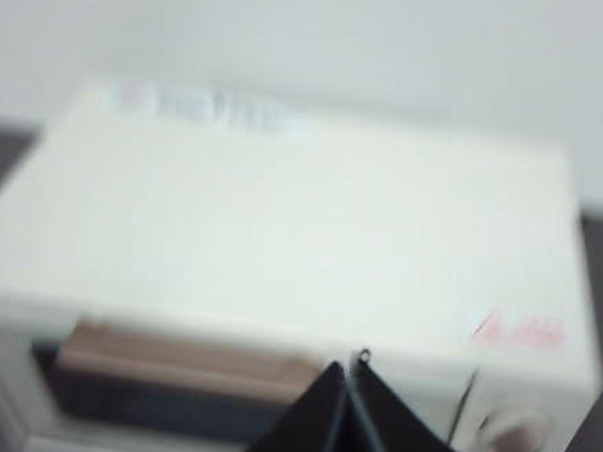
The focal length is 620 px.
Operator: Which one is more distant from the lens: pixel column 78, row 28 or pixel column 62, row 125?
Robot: pixel column 78, row 28
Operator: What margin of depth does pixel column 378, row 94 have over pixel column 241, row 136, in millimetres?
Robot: around 213 mm
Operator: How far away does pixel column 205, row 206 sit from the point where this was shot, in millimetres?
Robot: around 403 mm
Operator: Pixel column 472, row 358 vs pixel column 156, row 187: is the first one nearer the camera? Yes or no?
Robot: yes
